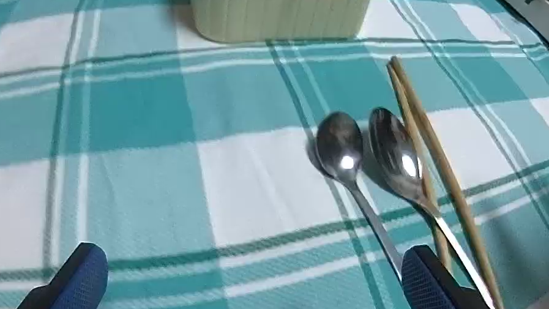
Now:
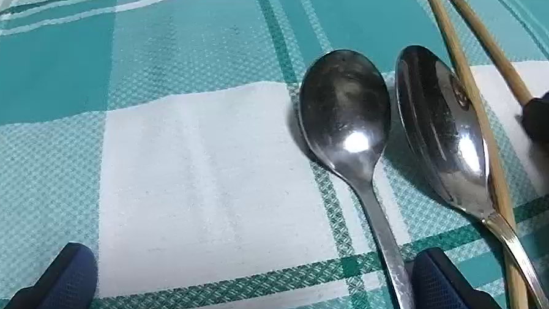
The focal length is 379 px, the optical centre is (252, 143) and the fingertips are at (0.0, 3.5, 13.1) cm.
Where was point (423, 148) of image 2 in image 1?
[383, 164]
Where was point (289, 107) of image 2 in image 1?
[307, 141]
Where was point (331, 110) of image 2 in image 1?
[334, 145]
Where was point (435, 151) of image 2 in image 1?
[390, 165]
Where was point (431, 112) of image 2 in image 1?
[387, 146]
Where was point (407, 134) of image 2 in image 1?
[374, 156]
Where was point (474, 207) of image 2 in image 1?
[412, 196]
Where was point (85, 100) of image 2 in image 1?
[179, 135]
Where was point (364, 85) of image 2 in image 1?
[351, 131]
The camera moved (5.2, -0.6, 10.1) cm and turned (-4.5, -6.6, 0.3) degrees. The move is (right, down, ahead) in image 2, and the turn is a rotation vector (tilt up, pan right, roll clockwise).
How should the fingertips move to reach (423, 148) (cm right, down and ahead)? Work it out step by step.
Same point in image 1: (383, 164)
Lens distortion: too large to triangulate
Estimated depth ≈ 11.8 cm
Right of the camera ≈ 5.7 cm
Down from the camera ≈ 0.2 cm
From the fingertips = (right, down, depth) - fingertips = (5.7, 0.2, 11.8) - (0.0, 3.5, 13.1) = (5.7, -3.3, -1.3) cm
Between the fingers? no
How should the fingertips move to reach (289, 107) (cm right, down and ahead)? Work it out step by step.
Same point in image 1: (307, 141)
Lens distortion: small
Corrected for the turn = (307, 141) rotated by (4.5, 6.6, -0.3) degrees = (353, 110)
Disparity in x = 353 - 289 = 64 px
Pixels from centre = 353 - 252 = 101 px
Depth = (focal length * move right - pixels from centre * move ahead) / disparity = (379 * 5.2 - 101 * 10.1) / 64 = (1970.8 - 1020.1) / 64 = 950.7 / 64 = 14.9 cm
Right of the camera = (x - centre x) * depth / focal length = (289 - 252) * 14.9 / 379 = 1.5 cm
Down from the camera = (y - centre y) * depth / focal length = (107 - 143) * 14.9 / 379 = -1.4 cm
From the fingertips = (right, down, depth) - fingertips = (1.5, -1.4, 14.9) - (0.0, 3.5, 13.1) = (1.5, -4.9, 1.8) cm
Between the fingers? no
